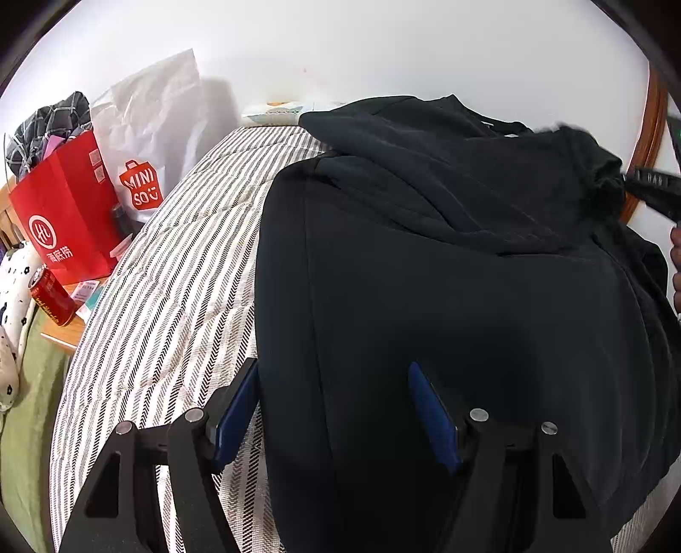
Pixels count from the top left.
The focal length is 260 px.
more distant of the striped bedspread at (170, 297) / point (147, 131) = point (147, 131)
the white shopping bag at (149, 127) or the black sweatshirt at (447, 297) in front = black sweatshirt
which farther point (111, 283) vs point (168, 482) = point (111, 283)
